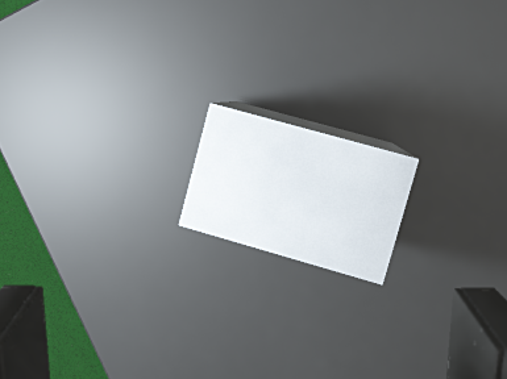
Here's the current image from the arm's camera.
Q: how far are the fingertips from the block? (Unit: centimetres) Around 16.9 cm
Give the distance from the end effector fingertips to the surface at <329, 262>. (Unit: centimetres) Around 17.3 cm
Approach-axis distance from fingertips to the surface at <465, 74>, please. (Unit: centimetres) Around 25.5 cm
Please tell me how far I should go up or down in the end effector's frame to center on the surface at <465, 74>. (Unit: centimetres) Up by 1.2 cm
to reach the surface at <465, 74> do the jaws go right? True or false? True
